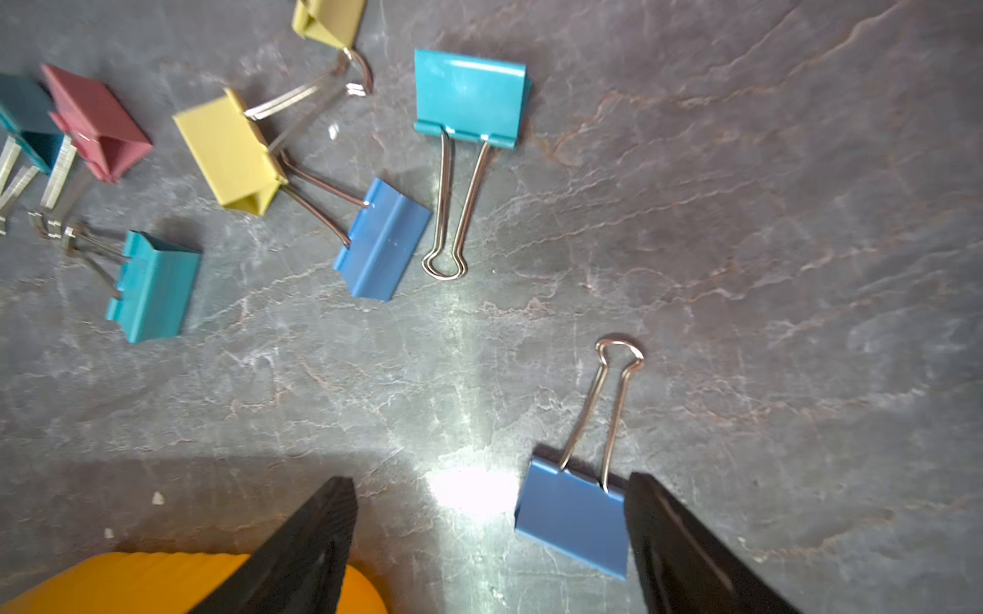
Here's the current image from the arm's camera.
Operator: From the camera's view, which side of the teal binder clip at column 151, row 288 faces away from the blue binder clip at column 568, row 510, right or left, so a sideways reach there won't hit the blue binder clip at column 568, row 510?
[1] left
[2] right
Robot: [1]
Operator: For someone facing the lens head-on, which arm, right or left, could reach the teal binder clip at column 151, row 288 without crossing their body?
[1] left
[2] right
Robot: [2]
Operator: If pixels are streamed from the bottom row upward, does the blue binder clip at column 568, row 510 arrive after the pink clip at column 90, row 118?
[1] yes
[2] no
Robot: [2]
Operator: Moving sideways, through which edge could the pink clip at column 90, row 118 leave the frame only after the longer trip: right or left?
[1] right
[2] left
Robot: [1]
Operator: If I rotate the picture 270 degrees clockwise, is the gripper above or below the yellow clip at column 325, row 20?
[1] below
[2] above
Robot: [2]
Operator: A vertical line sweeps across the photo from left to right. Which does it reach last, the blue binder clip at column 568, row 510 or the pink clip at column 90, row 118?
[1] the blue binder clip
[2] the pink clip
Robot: [1]
